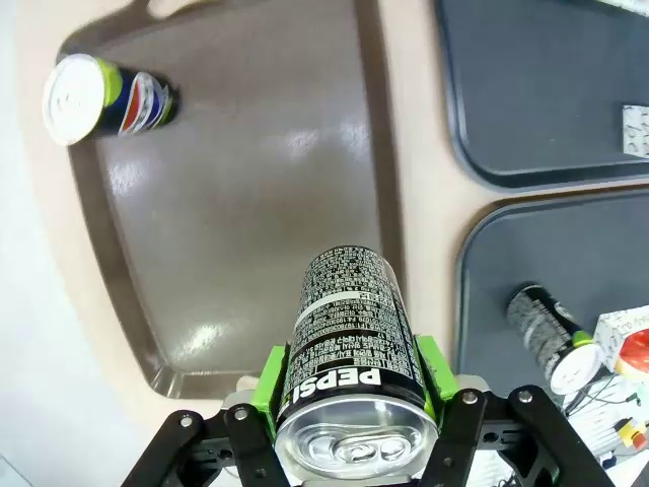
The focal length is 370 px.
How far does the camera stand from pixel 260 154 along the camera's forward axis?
0.29 metres

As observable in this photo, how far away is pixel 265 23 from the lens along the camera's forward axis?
24.9 centimetres

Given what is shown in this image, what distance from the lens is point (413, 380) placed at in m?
0.10

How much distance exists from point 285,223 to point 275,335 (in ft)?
0.39

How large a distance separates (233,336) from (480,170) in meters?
0.29

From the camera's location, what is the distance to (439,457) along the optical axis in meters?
0.07

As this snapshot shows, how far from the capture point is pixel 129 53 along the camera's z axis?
25.1 cm

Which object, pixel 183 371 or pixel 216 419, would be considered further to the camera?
pixel 183 371

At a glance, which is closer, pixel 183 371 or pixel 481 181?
pixel 481 181

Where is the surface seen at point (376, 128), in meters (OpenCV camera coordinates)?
(0.037, -0.109, 0.284)

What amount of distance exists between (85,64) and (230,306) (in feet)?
0.84

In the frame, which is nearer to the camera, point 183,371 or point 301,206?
point 301,206

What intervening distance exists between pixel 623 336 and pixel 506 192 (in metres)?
0.23

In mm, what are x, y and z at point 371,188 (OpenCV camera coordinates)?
(34, -63, 306)

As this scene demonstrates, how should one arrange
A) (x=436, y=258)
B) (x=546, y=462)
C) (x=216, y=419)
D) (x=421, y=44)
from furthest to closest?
(x=436, y=258), (x=421, y=44), (x=216, y=419), (x=546, y=462)

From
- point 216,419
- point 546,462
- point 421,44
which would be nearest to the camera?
point 546,462

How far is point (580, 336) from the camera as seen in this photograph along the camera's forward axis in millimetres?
251

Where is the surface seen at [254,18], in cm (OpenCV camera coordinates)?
(-6.3, -19.6, 24.6)

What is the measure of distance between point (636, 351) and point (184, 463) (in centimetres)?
45.6

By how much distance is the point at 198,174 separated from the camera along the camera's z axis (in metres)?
0.30

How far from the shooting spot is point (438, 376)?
4.34 inches

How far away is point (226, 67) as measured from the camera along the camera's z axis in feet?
0.86

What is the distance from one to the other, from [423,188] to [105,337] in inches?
15.16
